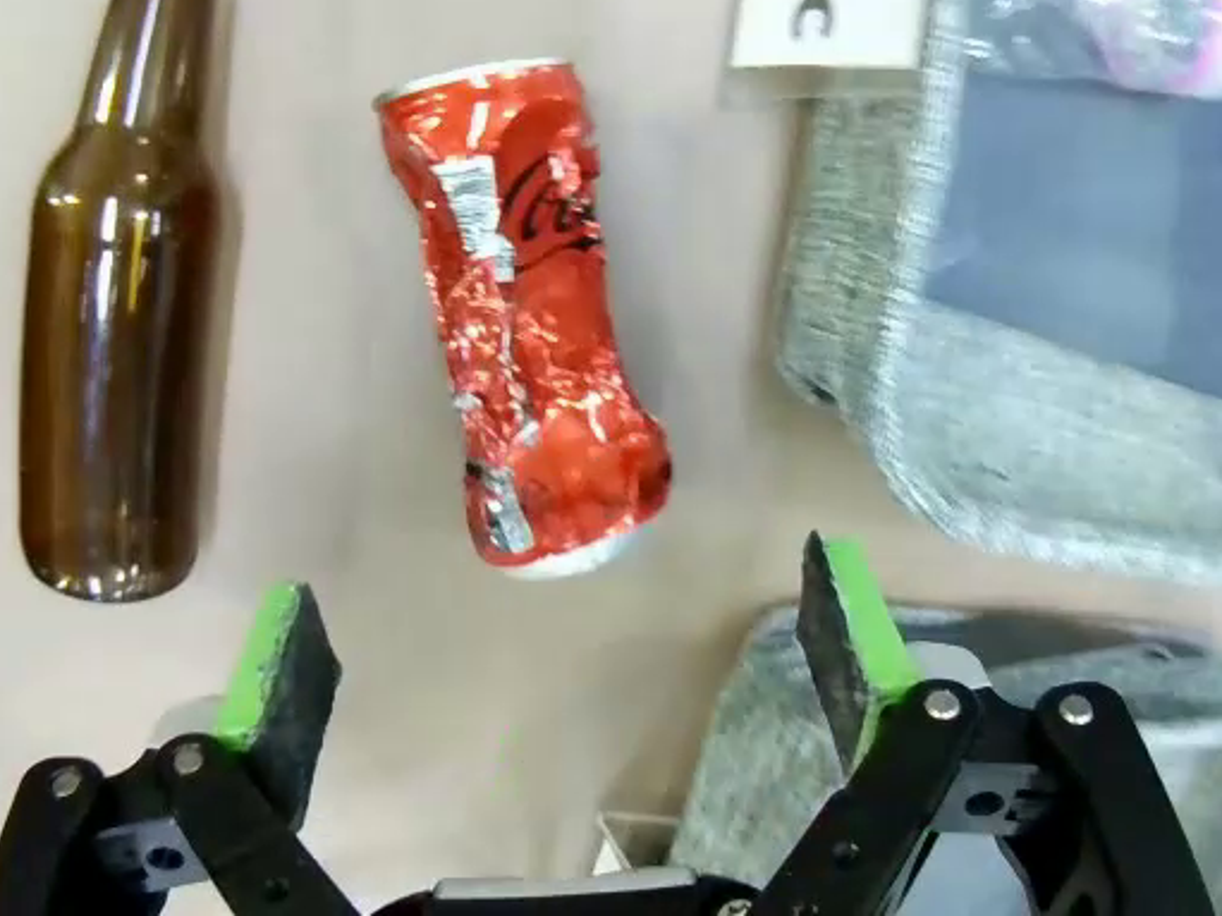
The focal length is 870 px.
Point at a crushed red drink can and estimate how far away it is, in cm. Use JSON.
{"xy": [524, 319], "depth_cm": 20.5}
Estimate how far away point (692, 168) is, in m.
0.23
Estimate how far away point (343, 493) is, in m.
0.25
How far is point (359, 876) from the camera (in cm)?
27.9
